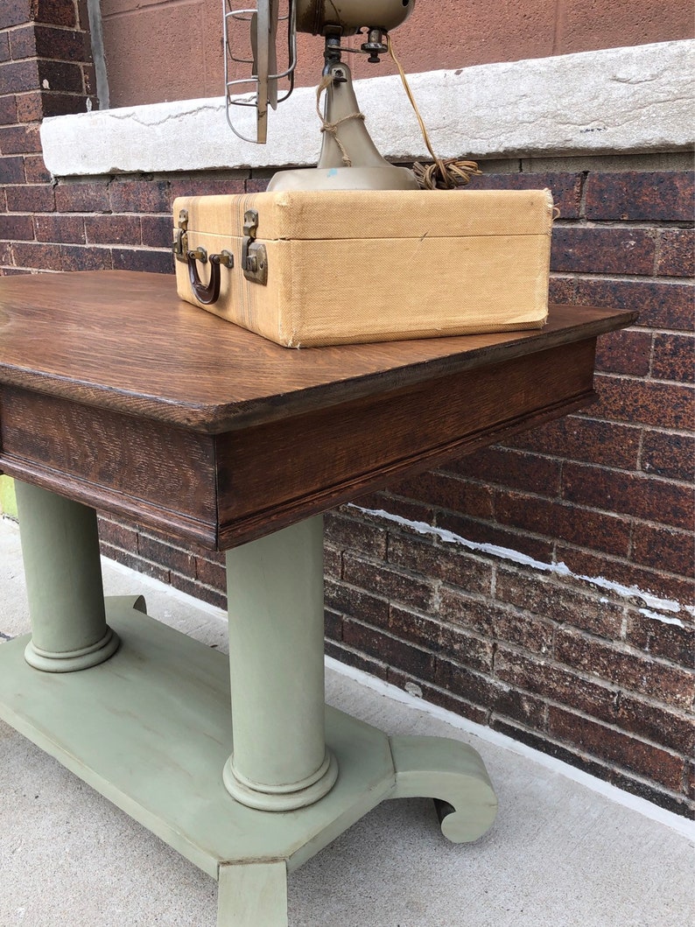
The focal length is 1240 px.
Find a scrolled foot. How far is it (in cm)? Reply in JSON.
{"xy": [445, 783], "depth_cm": 179.9}
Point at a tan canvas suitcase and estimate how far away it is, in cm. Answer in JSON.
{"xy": [368, 263], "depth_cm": 139.3}
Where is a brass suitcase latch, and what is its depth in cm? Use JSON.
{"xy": [253, 250], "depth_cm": 141.1}
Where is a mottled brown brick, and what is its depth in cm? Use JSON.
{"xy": [564, 522], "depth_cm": 195.0}
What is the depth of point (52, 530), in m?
1.995
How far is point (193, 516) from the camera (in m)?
1.249
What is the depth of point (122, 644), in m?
2.128
